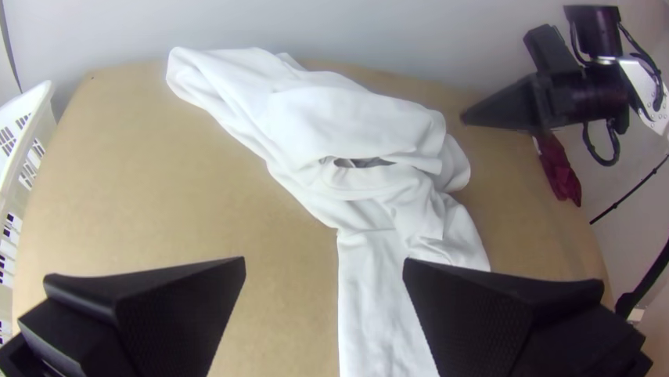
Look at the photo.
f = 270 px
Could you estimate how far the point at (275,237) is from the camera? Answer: 26.3 centimeters
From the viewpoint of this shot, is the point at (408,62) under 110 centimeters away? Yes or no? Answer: Yes
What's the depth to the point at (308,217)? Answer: 28.6 centimeters
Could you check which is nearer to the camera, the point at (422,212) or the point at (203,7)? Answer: The point at (422,212)
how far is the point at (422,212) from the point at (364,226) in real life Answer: 6.4 centimeters
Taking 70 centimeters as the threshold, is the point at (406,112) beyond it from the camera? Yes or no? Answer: No
